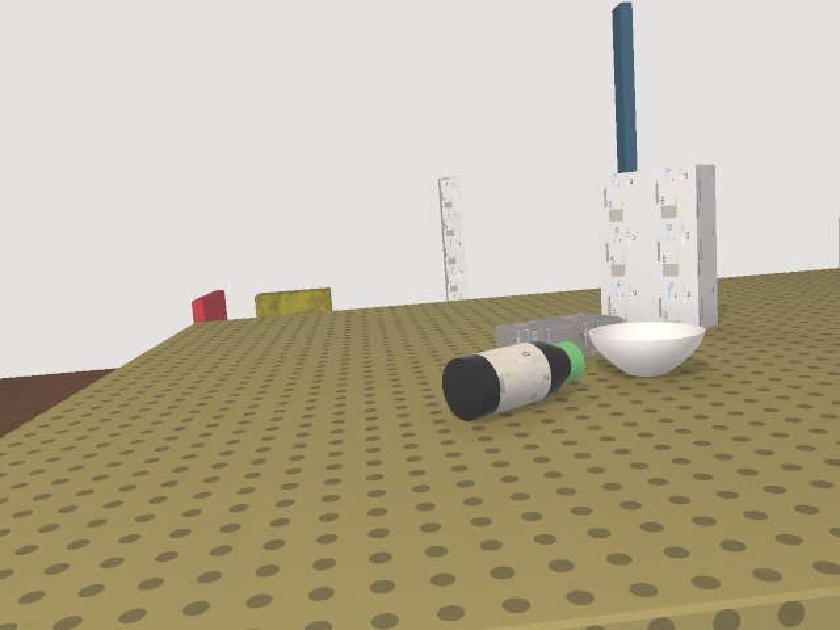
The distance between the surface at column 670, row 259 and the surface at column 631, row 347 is 24 centimeters.
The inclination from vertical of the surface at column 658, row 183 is 0 deg.
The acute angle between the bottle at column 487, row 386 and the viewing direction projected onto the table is 54 deg.
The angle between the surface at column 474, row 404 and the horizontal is 89 deg.
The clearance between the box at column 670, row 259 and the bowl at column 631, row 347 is 14 centimeters.
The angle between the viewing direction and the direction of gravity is 82 deg.
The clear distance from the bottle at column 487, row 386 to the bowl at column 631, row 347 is 3 centimeters.
